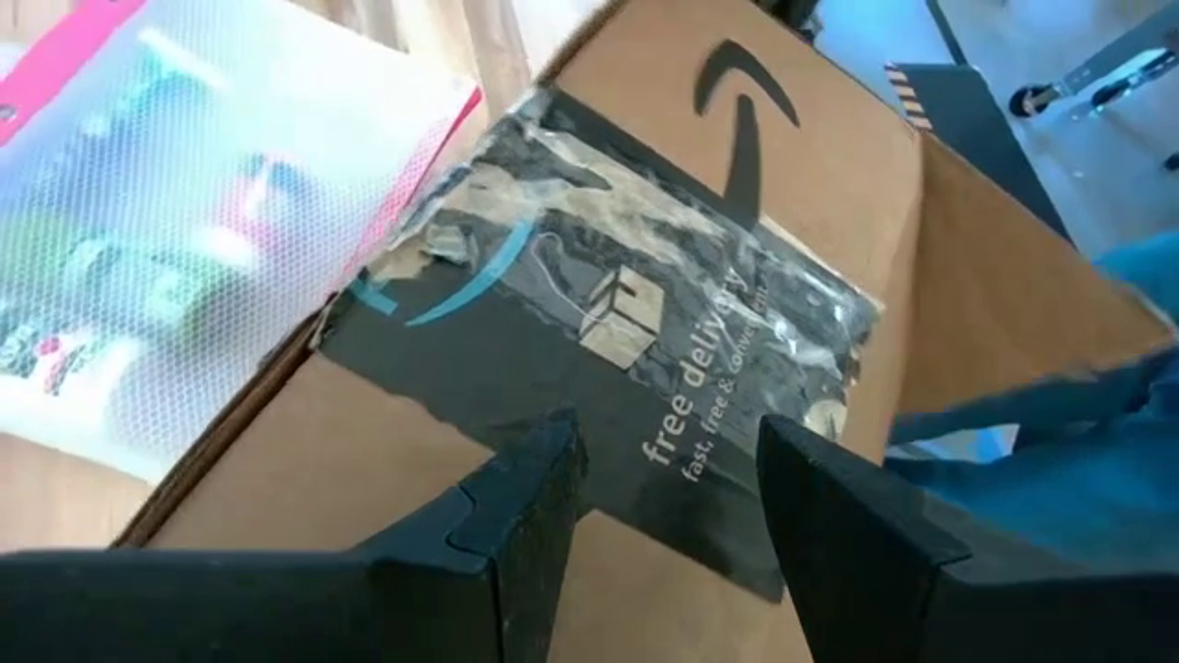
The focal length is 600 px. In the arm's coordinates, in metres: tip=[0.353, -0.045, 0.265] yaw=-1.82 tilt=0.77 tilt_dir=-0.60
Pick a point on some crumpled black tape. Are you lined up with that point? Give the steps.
Crumpled black tape: at (627, 369)
Spot straight below the gripper: (634, 448)
Gap right in the picture ≈ -0.002 m
Gap up in the picture ≈ 0.016 m
Picture right, in the arm's axes = (cos(yaw), sin(yaw)) = (cos(-1.82), sin(-1.82)) = (-0.247, -0.969)
Picture up, in the arm's axes = (-sin(yaw), cos(yaw)) = (0.969, -0.247)
Move = gap right × picture right + gap up × picture up = -0.002 × (-0.247, -0.969) + 0.016 × (0.969, -0.247) = (0.016, -0.002) m
Goal = tip + move = (0.353, -0.045) + (0.016, -0.002) = (0.369, -0.047) m
Distance to move = √(0.016² + (-0.002)²) = 0.016 m
Lined up (within 0.02 m)? 0.016 < 0.02, so yes
